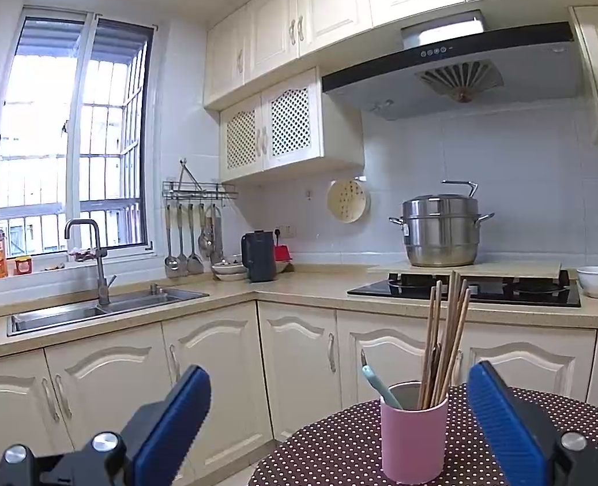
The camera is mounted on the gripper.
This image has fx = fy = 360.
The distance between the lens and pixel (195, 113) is 190cm.
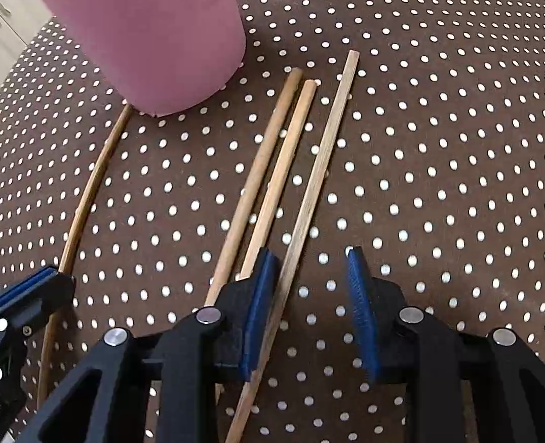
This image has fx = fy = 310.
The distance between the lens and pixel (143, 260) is 13cm.
